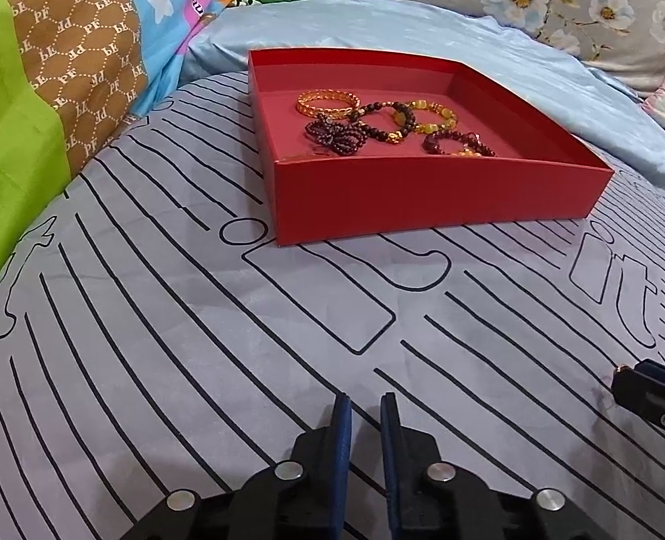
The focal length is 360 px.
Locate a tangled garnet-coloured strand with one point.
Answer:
(333,135)

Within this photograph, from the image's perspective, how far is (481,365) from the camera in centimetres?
14.2

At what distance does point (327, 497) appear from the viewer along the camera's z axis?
0.207ft

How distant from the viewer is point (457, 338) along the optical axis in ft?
0.493

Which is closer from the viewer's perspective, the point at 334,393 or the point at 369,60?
the point at 334,393

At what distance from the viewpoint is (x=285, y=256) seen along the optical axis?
0.174m

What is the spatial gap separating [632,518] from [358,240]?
0.202 metres

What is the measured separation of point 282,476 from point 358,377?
7.2 centimetres

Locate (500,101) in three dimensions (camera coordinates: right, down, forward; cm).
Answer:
(16.3, -17.7, 30.2)

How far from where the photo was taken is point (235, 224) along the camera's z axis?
18.8 cm

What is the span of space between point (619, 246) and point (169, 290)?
1.027ft

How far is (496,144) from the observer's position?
297 mm

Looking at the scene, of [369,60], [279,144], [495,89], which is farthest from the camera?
[369,60]

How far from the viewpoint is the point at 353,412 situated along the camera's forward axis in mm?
125

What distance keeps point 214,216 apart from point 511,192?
17.2 cm

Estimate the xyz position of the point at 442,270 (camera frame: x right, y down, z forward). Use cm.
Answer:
(5.6, 0.0, 17.6)

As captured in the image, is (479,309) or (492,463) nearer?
(492,463)

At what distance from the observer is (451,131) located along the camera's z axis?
28.7 cm
